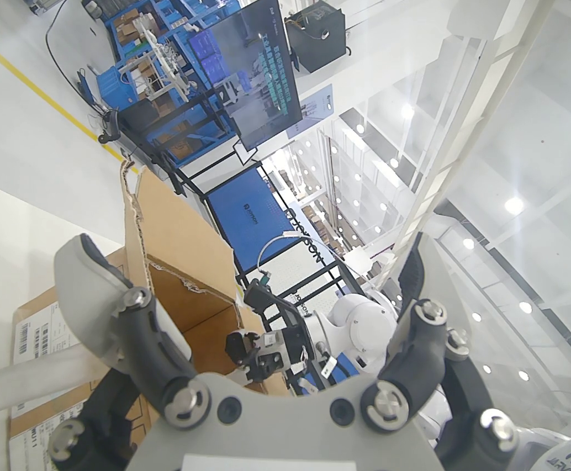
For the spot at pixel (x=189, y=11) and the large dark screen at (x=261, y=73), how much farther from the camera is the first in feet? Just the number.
4.6
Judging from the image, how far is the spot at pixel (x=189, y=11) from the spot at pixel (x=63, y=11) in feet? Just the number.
6.2
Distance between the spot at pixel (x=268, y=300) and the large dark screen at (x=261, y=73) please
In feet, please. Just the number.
9.0
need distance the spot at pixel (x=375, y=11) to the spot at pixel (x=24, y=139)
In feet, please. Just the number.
13.3
